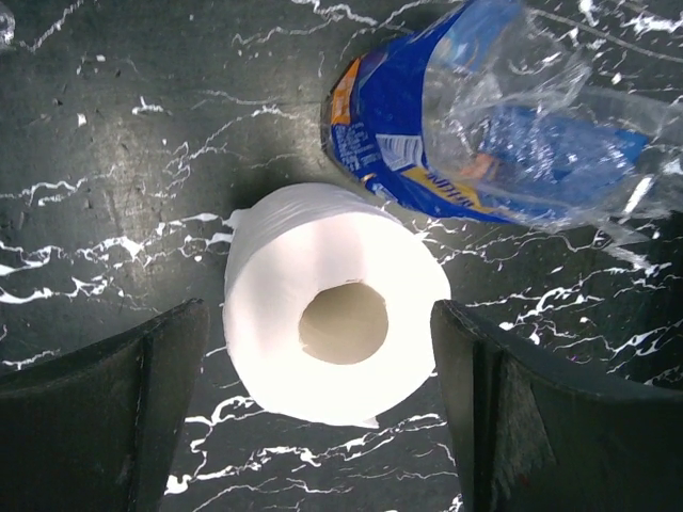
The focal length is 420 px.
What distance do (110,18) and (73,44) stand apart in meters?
0.024

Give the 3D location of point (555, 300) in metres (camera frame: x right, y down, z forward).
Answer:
(0.173, 0.033, 0.339)

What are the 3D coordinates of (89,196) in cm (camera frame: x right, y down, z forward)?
(-14.5, -3.6, 23.8)

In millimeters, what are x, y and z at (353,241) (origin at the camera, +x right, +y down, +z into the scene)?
(5, -8, 175)

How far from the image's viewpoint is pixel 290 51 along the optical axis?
240 mm

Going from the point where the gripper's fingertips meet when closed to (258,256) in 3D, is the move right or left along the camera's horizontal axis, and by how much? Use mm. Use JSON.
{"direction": "left", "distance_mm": 25}

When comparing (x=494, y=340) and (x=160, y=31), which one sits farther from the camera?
(x=160, y=31)

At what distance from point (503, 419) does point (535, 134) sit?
0.103 m

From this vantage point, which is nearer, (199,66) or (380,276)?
(380,276)

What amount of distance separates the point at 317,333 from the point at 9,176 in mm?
190

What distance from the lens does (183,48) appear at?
0.228 meters

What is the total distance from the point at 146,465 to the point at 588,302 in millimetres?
355

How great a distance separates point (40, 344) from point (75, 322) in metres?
0.025

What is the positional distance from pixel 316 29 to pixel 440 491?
1.243 feet

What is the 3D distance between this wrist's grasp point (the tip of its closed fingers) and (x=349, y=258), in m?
0.034

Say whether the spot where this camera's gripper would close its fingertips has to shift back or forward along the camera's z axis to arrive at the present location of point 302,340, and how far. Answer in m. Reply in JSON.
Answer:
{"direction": "forward", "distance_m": 0.038}

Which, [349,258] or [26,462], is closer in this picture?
[26,462]

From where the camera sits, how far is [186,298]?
26.9 cm

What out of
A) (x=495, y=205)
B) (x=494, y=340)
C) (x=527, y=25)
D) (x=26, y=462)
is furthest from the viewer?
(x=495, y=205)

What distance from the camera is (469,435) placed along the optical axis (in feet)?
0.360

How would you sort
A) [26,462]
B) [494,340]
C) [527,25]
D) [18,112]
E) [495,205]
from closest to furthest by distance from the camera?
[26,462] → [494,340] → [527,25] → [495,205] → [18,112]

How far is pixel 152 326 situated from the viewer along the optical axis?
0.110 metres

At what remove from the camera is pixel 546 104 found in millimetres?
138

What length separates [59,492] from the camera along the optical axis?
0.229ft

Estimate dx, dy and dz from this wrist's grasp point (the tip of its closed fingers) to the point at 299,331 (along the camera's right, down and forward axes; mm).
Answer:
(-11, 15, 36)

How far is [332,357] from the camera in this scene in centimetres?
19.4

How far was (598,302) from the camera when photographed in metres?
0.350
